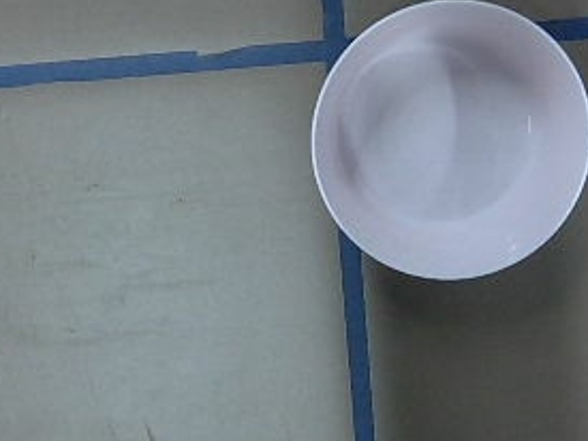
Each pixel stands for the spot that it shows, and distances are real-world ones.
**Distance of the spot at pixel 270,394 relative to the spot at pixel 101,9?**
20.1 centimetres

**From where this photo was taken, how far away is the spot at pixel 101,9?**
45.5 centimetres

**Give the 3D distance separating the spot at pixel 366,22 and the spot at pixel 251,140.**
7.7 centimetres

**Say how far the spot at pixel 167,343 is from the spot at pixel 385,80.**
16.5 centimetres

**Looking at this photo, what's the depth of the spot at pixel 366,22?**
45.4 centimetres

**Can you tell how far the spot at pixel 270,394 is from the camera?**
49.1 centimetres

**How far does the spot at pixel 385,80 lie from the point of view of this shot?**
45.6 centimetres

